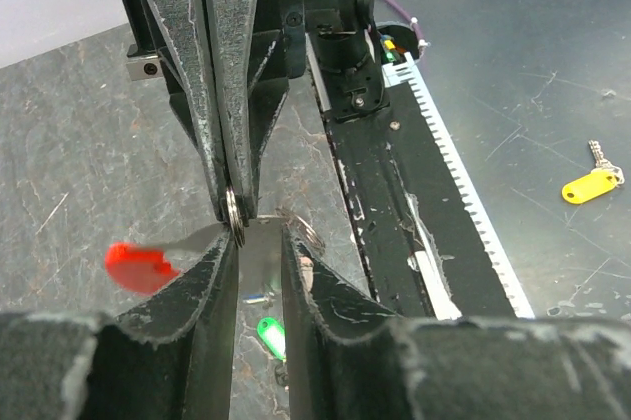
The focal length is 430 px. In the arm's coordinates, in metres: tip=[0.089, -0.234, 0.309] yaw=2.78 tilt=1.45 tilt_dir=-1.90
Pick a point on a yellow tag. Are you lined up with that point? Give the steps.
Yellow tag: pixel (597, 182)
Spot straight below the gripper: (258, 235)
Offset right in the picture ≈ 0.246 m
Offset up in the picture ≈ 0.150 m
Picture right, in the arm's axes = (cos(yaw), sin(yaw)) = (cos(2.78), sin(2.78)) = (-0.935, 0.354)
Picture up, in the arm's axes = (-sin(yaw), cos(yaw)) = (-0.354, -0.935)
Move = offset right · picture right + offset up · picture up = 0.246 · (-0.935, 0.354) + 0.150 · (-0.354, -0.935) = (-0.283, -0.053) m
New position = tip + move = (0.089, -0.234) + (-0.283, -0.053) = (-0.194, -0.287) m
Length of the move = √((-0.283)² + (-0.053)²) = 0.288 m
Lined up (within 0.02 m)? 0.288 ≥ 0.02, so no
